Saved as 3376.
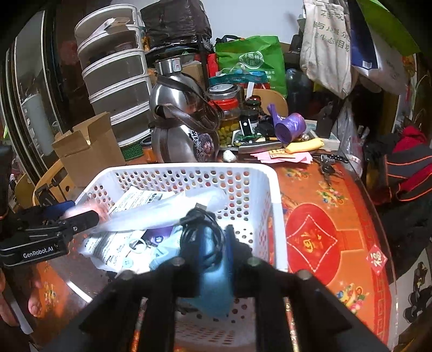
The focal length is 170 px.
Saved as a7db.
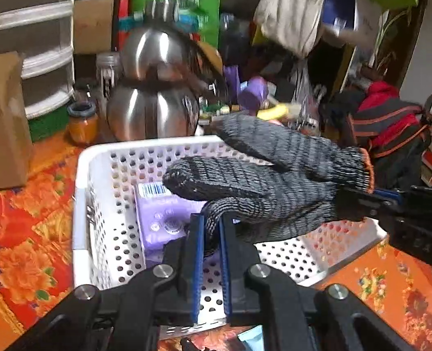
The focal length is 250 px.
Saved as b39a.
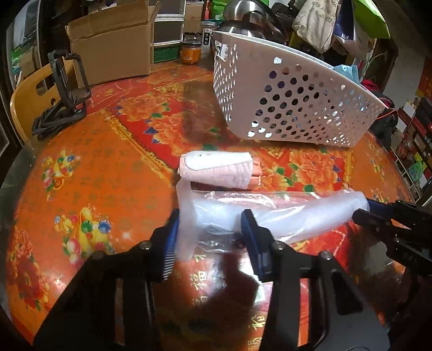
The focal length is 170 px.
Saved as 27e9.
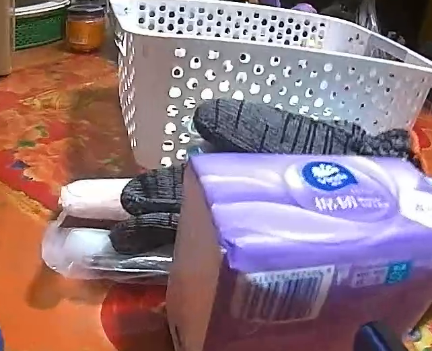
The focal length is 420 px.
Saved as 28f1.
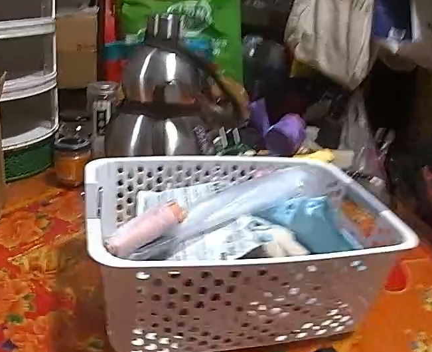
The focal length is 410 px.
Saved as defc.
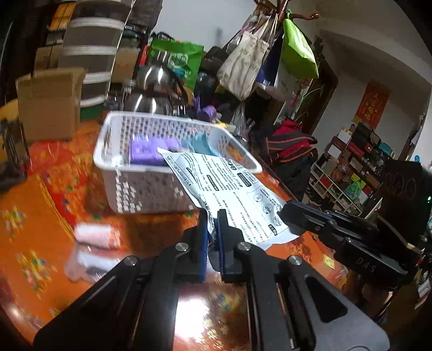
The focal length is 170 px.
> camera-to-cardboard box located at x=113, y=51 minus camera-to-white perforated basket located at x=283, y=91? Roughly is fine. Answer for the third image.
121 millimetres
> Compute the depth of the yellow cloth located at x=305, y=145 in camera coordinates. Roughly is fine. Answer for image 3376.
400 millimetres
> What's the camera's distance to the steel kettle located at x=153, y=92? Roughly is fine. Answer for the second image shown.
366 millimetres
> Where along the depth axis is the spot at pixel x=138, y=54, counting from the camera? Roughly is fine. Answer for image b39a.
290 millimetres
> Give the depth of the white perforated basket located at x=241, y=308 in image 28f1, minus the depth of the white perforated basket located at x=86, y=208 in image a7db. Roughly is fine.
121 millimetres
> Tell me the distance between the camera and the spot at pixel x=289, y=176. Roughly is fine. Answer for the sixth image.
822 millimetres
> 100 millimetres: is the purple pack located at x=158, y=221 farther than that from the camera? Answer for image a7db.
yes
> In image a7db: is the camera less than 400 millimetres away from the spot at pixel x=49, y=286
yes
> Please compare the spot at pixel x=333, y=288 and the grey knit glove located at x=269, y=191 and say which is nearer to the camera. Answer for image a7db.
the spot at pixel x=333, y=288
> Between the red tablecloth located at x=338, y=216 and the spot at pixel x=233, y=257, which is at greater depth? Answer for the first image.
the red tablecloth located at x=338, y=216
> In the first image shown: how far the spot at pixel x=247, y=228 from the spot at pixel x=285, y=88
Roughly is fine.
873 millimetres
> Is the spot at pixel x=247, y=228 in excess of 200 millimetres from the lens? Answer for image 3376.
yes
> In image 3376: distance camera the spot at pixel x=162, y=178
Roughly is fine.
260 millimetres
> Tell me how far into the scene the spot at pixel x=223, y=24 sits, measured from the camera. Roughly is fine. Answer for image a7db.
993 millimetres
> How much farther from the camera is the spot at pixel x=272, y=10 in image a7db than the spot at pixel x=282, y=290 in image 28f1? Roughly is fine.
361 millimetres
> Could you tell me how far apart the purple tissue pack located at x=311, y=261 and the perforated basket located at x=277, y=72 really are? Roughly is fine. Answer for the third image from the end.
195 millimetres
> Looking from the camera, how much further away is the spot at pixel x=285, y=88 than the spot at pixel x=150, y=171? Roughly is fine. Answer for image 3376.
509 millimetres
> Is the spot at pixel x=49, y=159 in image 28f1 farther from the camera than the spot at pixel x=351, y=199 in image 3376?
yes
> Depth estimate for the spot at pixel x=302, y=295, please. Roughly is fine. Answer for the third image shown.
97 millimetres
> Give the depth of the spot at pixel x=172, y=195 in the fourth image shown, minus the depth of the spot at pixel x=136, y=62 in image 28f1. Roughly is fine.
-335 millimetres
